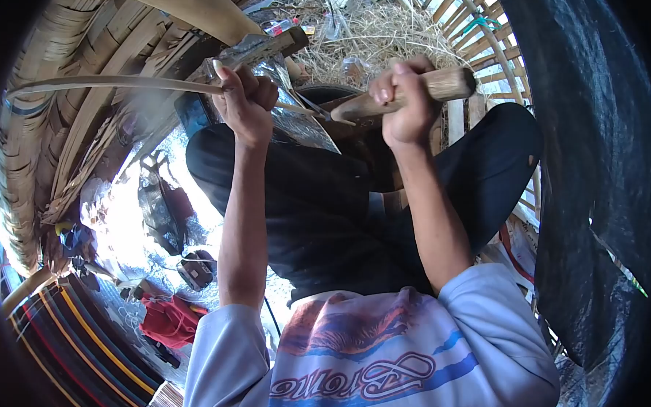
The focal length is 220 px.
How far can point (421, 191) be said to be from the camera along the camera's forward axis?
259 millimetres

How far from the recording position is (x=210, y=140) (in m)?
0.332

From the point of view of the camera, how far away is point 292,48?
0.424 m

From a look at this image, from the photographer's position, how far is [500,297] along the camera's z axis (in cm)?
20.4

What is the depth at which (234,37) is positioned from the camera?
1.132ft

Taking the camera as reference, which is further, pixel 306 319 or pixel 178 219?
pixel 178 219

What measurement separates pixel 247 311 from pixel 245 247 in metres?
0.090

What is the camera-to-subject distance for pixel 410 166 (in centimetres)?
24.9

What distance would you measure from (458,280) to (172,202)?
68.4cm

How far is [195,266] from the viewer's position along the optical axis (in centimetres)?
53.4

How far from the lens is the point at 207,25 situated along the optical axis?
0.270 m

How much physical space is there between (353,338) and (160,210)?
56.7cm

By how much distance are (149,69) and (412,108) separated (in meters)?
0.527

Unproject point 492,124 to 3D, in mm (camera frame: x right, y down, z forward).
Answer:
(254, -120, 256)

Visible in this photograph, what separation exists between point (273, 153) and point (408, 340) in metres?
0.405

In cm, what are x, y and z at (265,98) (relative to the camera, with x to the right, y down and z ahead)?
(-6.9, -12.0, 23.0)

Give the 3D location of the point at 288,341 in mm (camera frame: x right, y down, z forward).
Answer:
(-48, 175, 242)

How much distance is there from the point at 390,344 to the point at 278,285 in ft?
1.372

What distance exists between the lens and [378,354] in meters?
0.199
